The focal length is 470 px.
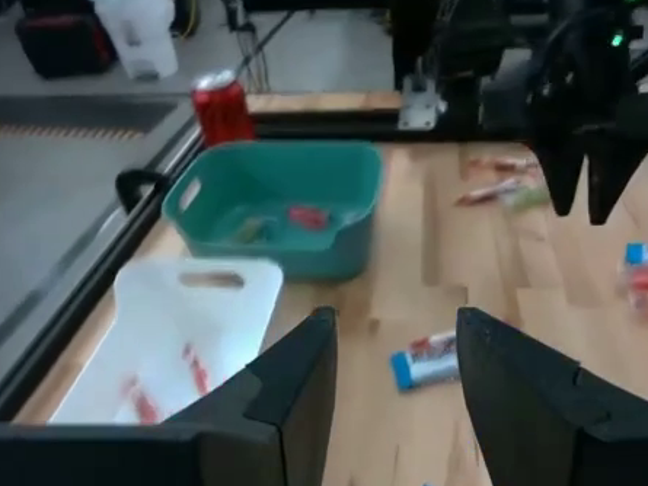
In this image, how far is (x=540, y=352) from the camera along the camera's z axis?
78 mm

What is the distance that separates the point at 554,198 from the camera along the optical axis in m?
0.396

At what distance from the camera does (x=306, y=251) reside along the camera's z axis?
42.9cm

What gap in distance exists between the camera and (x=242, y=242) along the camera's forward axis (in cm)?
50.1

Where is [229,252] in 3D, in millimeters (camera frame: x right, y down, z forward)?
(-88, 9, 450)

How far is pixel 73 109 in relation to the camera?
3209mm

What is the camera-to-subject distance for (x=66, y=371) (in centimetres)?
41.8

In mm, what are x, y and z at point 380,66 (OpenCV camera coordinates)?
(388, -1197, 3169)

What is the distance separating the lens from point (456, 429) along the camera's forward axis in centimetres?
33.1

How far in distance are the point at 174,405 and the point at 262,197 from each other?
267 millimetres

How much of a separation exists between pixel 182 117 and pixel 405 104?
2485mm

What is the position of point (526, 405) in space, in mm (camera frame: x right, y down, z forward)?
(31, 25, 70)

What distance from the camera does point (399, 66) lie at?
0.860 meters

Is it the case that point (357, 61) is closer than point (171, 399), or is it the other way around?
point (171, 399)

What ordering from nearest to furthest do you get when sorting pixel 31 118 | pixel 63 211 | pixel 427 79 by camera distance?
pixel 427 79, pixel 63 211, pixel 31 118

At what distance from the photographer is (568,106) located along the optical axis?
0.319 m

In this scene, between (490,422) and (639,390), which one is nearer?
(490,422)

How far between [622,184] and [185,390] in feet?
1.235

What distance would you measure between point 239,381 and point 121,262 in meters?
0.492

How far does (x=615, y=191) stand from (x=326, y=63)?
10.572ft

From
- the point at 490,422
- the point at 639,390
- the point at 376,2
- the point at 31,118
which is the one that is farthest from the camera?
the point at 31,118

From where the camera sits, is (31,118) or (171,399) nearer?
(171,399)

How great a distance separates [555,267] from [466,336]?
394 mm
